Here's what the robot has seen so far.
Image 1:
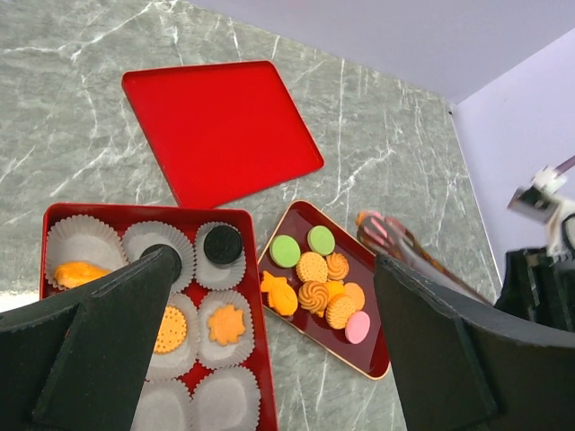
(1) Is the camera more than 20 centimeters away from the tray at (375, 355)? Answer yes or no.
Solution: yes
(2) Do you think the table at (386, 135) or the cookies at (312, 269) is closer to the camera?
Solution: the cookies
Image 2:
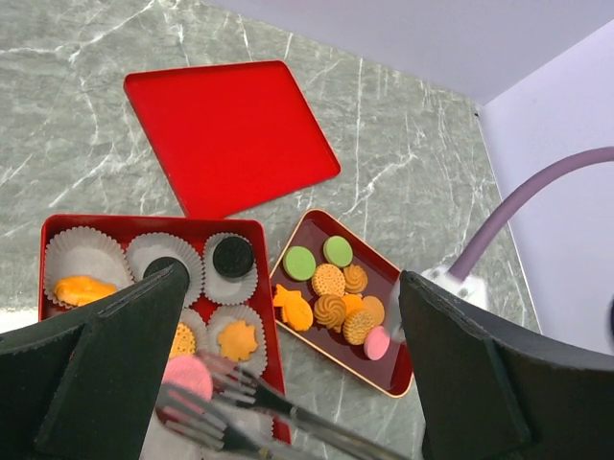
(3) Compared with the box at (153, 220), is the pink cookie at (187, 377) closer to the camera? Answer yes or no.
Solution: yes
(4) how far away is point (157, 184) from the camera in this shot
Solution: 42.4 centimeters
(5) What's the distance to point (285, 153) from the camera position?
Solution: 53.0 centimeters
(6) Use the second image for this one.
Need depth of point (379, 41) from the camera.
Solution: 67.7 centimeters
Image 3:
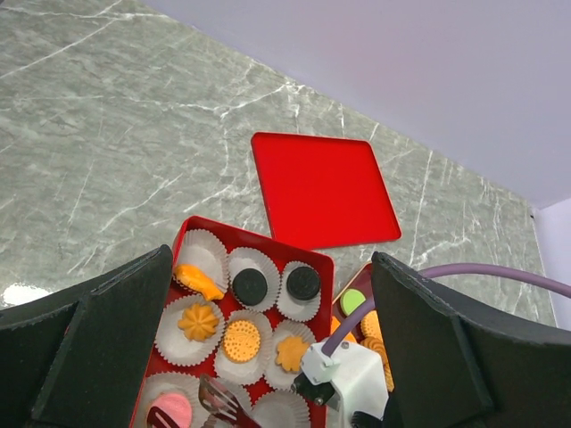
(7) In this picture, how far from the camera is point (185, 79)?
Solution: 54.6 centimeters
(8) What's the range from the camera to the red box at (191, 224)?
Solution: 41.1 centimeters
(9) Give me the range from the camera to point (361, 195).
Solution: 61.6 centimeters
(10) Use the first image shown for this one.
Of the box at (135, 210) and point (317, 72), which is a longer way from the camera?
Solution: point (317, 72)
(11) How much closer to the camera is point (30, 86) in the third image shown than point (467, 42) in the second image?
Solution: 27.2 centimeters
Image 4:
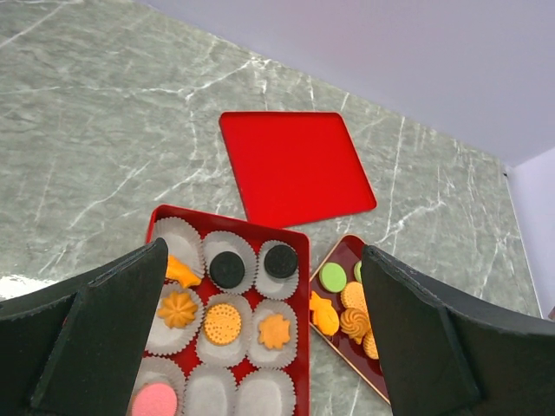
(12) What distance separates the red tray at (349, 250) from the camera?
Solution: 54.2 centimeters
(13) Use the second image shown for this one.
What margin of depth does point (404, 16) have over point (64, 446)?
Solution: 55.4 centimeters
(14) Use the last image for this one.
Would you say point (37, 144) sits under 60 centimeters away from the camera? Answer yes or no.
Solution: yes
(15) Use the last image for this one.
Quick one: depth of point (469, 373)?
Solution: 6.5 centimeters
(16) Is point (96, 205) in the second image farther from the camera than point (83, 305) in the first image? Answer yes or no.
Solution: yes
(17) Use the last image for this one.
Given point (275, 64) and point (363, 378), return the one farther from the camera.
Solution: point (275, 64)
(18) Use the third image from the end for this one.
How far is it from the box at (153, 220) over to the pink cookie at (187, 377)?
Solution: 16.5 centimeters
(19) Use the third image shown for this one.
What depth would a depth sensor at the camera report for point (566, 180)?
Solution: 80.5 centimeters
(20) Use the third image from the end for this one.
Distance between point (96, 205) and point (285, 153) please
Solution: 25.1 centimeters
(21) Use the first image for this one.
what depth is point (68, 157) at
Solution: 38.0 centimeters
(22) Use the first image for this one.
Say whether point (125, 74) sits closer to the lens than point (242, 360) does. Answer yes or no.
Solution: no
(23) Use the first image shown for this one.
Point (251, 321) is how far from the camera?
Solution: 39.3 centimeters
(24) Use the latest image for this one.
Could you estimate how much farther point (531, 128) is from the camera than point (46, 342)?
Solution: 69.4 centimeters
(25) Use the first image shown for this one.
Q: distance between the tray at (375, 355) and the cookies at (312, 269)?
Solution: 15.7 centimeters
